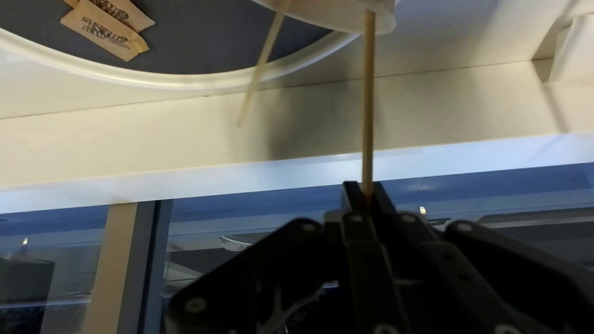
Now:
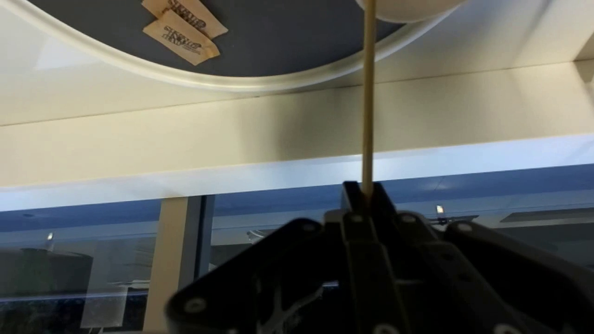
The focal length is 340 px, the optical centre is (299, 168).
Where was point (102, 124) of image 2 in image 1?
[39, 124]
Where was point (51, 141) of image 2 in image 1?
out of view
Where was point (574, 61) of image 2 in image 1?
[532, 60]
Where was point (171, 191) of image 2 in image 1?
[118, 197]
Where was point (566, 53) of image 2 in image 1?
[525, 51]
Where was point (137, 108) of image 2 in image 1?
[76, 108]
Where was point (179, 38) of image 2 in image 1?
[102, 30]
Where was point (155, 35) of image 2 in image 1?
[75, 28]
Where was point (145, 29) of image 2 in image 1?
[62, 21]
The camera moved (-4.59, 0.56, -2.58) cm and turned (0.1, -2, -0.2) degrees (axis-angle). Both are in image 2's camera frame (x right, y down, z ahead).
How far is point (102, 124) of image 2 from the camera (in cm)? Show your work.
Same point in image 1: (39, 124)
Lens distortion: small
With the camera's turn undone = (39, 124) rotated by (-0.1, 2, 0.2) degrees = (58, 125)
Parallax in x = 58 − 102 = -44 px
Pixels from centre = 58 − 299 = -241 px
Depth = (focal length × move right − pixels from centre × move ahead) / parallax = (340 × (-4.59) − (-241) × (-2.58)) / (-44) = (-1560.6 − 621.78) / (-44) = -2182.38 / (-44) = 49.6 cm
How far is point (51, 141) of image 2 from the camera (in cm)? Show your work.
Same point in image 1: out of view, so can't triangulate
Estimated depth ≈ 49.5 cm
